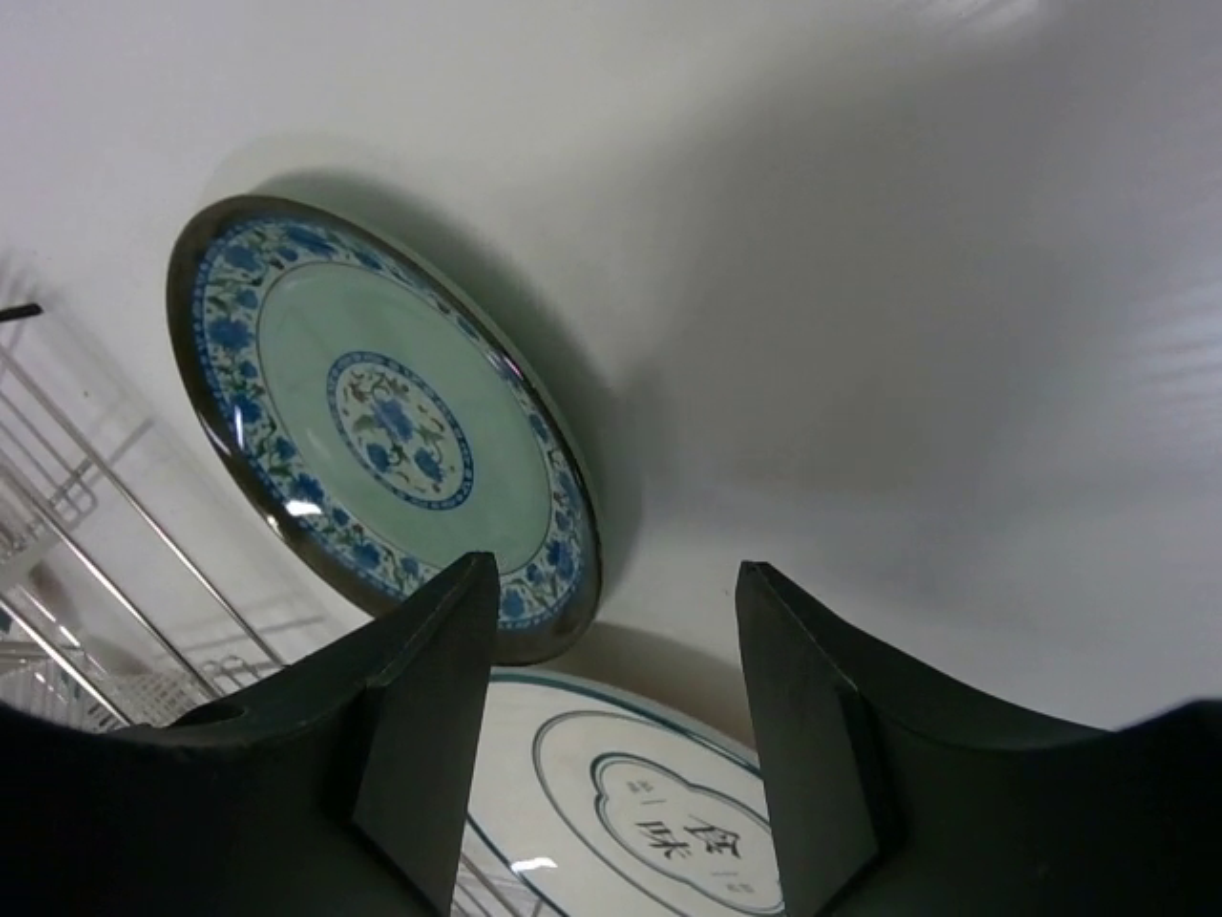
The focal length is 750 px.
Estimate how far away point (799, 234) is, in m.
0.128
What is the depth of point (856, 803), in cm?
7.6
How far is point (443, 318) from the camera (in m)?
0.179
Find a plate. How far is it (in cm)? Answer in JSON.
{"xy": [367, 405], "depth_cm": 21.6}
